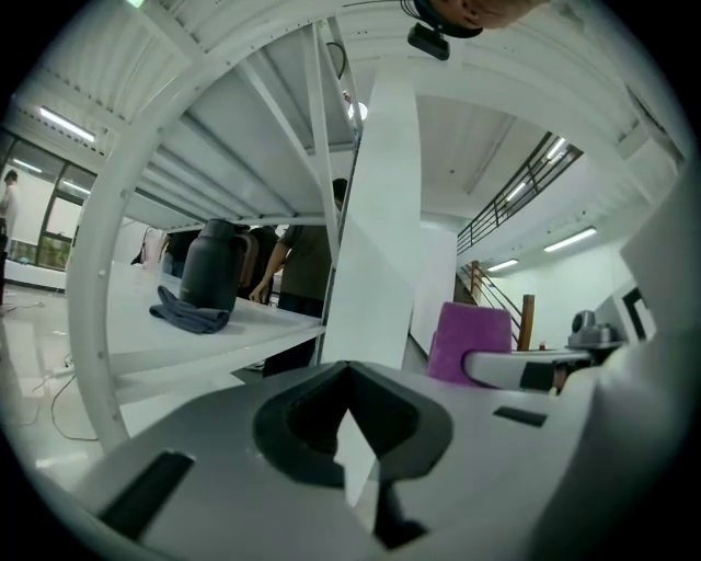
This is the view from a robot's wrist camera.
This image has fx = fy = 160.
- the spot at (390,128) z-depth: 48.3 centimeters.
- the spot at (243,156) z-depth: 32.9 centimeters.
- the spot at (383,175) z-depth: 45.9 centimeters.
